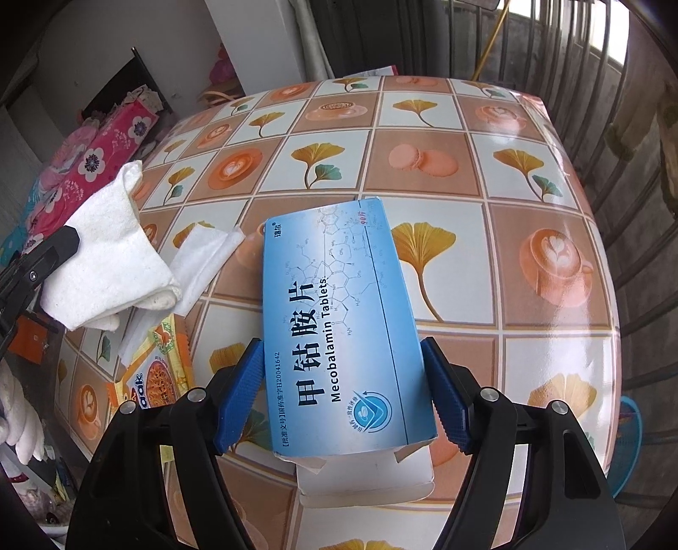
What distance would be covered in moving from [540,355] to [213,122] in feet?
1.677

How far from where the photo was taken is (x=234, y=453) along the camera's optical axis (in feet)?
0.381

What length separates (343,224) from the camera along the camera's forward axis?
0.138 metres

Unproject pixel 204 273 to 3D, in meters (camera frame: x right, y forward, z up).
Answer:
(-0.108, 0.176, 0.004)

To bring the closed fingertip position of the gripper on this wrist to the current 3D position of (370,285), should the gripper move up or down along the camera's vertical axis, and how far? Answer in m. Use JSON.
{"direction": "up", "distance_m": 0.033}

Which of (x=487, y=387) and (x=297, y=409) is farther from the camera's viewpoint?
(x=297, y=409)

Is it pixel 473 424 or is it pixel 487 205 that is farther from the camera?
pixel 487 205

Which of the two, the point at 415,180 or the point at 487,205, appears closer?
the point at 487,205

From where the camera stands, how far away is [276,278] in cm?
12.6

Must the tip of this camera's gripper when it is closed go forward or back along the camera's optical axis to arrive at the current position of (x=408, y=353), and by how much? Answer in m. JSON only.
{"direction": "back", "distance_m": 0.026}

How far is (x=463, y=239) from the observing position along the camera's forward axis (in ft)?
0.514

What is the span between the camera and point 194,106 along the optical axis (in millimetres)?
1515

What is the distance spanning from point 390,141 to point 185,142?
34.1cm

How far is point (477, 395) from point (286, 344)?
80mm

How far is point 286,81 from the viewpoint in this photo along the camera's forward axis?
824 millimetres

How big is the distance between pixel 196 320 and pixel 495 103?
1.332ft

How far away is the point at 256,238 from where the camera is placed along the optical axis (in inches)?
7.34

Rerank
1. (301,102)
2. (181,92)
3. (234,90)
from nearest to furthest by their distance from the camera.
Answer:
(301,102)
(234,90)
(181,92)

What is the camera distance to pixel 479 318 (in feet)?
0.431

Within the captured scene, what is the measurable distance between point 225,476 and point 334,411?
95 mm

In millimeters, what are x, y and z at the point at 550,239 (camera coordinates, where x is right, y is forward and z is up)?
(147, 143, 28)

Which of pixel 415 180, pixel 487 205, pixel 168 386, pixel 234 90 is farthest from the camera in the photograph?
pixel 234 90

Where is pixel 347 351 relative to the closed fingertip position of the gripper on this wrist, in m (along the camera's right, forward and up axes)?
(-0.001, -0.024, 0.006)

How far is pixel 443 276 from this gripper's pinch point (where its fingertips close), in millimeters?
70

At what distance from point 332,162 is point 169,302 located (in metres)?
0.177

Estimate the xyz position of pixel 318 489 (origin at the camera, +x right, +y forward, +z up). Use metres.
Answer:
(-0.015, 0.102, -0.111)

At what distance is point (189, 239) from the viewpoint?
0.625 feet
